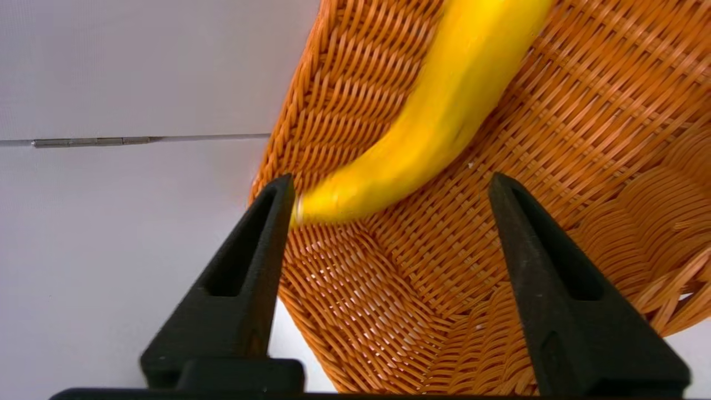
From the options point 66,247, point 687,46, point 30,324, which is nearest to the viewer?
point 687,46

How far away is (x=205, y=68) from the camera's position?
18.5 centimetres

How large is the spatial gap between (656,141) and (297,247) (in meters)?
0.227

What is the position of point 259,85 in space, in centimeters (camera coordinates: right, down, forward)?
(-5.9, -6.9, 21.3)

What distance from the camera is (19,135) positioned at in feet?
0.511

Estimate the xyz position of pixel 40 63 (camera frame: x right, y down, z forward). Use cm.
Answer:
(-12.6, -5.5, 14.2)

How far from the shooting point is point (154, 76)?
172 mm

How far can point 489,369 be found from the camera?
17.0 cm

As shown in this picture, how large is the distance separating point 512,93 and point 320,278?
0.178 metres

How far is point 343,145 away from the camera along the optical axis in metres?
0.262

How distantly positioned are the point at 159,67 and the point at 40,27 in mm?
44

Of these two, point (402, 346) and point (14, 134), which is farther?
point (402, 346)

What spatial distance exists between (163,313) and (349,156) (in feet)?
0.739

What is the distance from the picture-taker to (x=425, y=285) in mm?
261

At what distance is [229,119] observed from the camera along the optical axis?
217 millimetres

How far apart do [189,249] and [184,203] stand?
0.056 metres

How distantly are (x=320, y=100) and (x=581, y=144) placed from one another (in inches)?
5.94

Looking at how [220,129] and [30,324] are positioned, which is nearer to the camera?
[220,129]

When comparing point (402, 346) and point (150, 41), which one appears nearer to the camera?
point (150, 41)

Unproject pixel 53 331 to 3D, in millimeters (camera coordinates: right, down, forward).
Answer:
(-220, 93, 257)

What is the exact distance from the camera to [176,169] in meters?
0.220

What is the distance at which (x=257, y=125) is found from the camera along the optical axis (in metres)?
0.235

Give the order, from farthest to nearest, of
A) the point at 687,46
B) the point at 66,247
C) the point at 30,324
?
the point at 30,324 > the point at 66,247 > the point at 687,46
